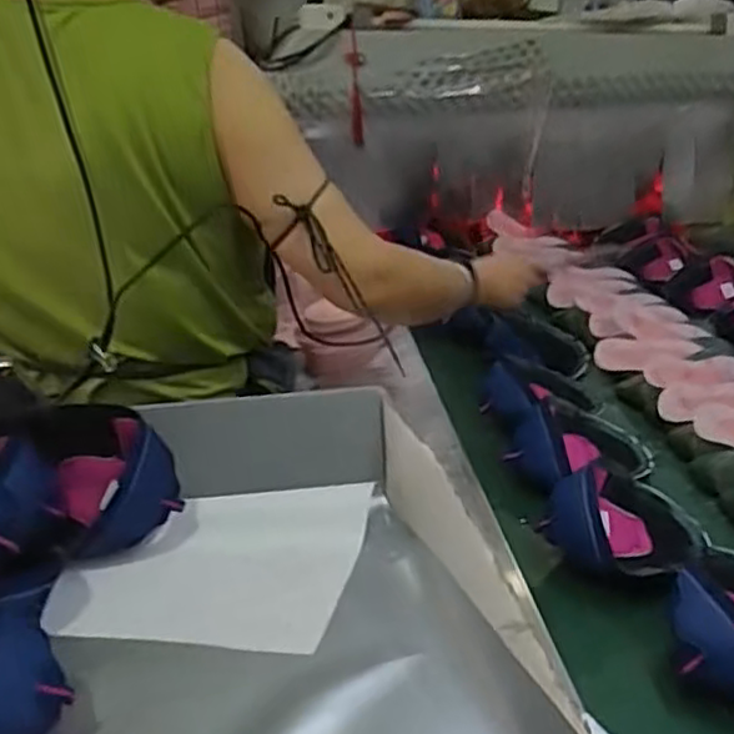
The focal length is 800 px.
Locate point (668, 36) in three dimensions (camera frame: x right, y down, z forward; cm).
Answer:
(71.1, -75.8, 194.0)

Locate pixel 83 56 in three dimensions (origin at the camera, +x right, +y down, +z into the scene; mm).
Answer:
(-268, -291, 881)

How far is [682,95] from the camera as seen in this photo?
1977mm

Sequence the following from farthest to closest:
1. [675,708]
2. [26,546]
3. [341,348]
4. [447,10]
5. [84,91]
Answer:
1. [447,10]
2. [341,348]
3. [84,91]
4. [26,546]
5. [675,708]

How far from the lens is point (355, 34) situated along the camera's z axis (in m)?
1.822

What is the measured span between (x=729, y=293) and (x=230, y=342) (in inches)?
44.51

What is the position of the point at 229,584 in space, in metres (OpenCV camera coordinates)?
(-0.138, 0.223, 0.814)

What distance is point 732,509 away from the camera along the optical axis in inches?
37.39

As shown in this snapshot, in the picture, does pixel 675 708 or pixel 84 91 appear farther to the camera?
pixel 84 91

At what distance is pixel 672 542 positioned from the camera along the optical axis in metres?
0.861

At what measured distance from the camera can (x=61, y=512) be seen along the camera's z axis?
85.4 centimetres

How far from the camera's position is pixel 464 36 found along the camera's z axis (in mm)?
1868

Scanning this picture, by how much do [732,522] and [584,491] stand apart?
9.24 inches

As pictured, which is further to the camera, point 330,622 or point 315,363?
point 315,363

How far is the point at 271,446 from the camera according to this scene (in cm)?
94.7

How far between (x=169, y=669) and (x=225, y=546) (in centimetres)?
17.7

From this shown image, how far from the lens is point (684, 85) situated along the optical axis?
1.975 m

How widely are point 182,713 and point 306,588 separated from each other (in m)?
0.183

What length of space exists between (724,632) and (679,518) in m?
0.269

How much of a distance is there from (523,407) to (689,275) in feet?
2.691

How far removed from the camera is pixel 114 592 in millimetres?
809

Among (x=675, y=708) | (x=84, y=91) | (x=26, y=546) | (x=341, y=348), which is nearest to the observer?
(x=675, y=708)
